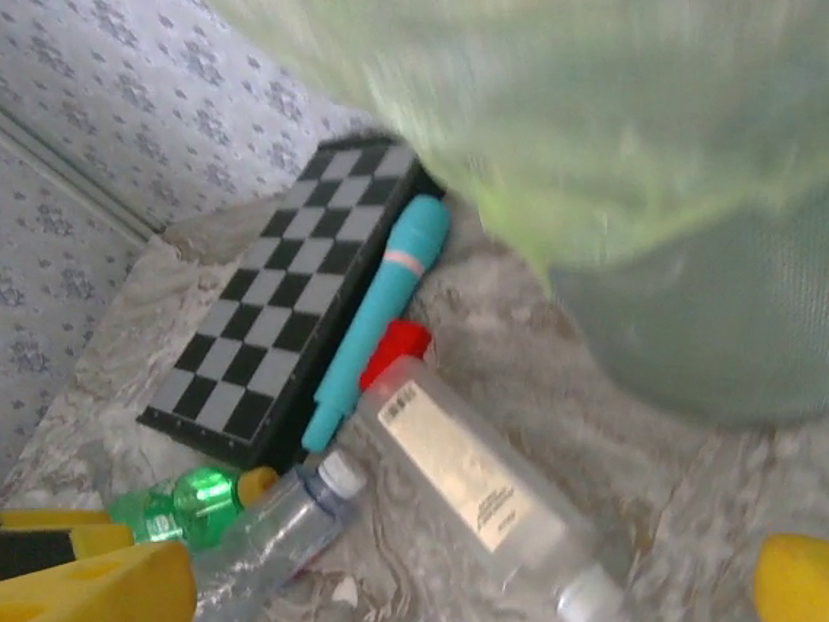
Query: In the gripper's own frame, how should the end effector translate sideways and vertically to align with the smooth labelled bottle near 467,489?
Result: It's 0.1 cm to the left and 13.1 cm down in the gripper's frame.
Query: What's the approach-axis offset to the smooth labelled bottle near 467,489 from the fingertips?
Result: Around 18.2 cm to go.
